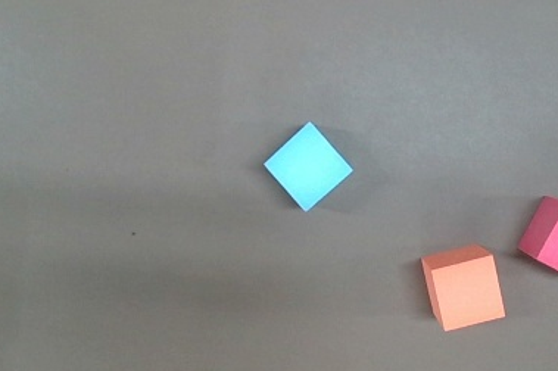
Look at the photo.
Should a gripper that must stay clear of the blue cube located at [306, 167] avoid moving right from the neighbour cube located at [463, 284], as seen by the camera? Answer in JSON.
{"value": "no"}
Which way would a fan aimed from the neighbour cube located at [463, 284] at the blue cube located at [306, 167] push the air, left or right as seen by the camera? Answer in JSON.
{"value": "left"}
